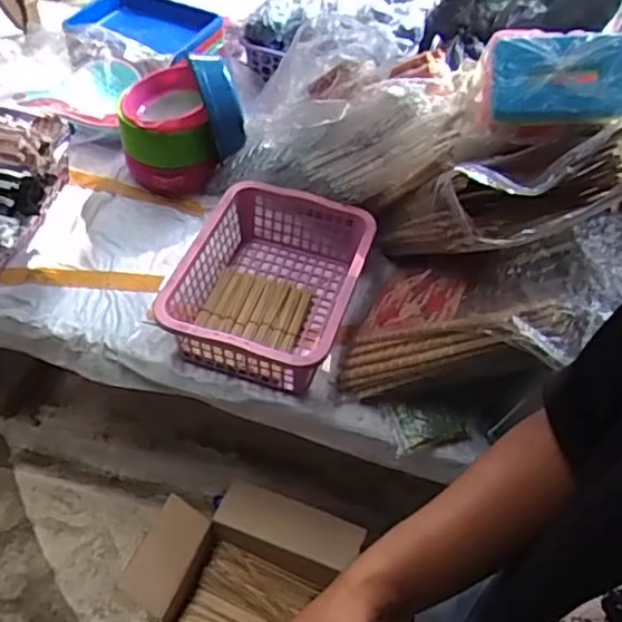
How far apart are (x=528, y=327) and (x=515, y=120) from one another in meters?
0.367

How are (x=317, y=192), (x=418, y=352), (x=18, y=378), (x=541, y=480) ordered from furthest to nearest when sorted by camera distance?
(x=18, y=378)
(x=317, y=192)
(x=418, y=352)
(x=541, y=480)

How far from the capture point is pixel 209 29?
5.376 ft

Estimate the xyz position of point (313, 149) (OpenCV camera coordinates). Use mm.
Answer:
(6, -325, 1298)

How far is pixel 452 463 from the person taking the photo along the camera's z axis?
108.6 cm

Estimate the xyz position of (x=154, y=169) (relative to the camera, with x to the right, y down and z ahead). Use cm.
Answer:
(-33.4, -30.1, 137.1)

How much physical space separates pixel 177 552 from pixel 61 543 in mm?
306

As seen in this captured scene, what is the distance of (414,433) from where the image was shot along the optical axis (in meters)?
1.075

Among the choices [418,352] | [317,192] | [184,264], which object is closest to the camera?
[418,352]

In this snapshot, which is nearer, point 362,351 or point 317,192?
point 362,351

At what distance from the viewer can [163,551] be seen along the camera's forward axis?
120.2 cm

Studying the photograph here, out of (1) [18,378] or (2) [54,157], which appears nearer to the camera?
(2) [54,157]

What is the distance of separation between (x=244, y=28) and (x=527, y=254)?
94.9 centimetres

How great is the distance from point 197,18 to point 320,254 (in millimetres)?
753

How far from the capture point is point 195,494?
4.726ft

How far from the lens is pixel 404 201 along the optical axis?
1.161m

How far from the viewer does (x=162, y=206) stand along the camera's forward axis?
1410 millimetres

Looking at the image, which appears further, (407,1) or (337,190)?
(407,1)

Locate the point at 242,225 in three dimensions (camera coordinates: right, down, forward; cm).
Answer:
(-14.3, -17.7, 133.7)

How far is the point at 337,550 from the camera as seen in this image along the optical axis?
121.4 cm

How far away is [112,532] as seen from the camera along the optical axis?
1366mm

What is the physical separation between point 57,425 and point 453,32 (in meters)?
1.334

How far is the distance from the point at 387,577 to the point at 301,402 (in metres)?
0.710
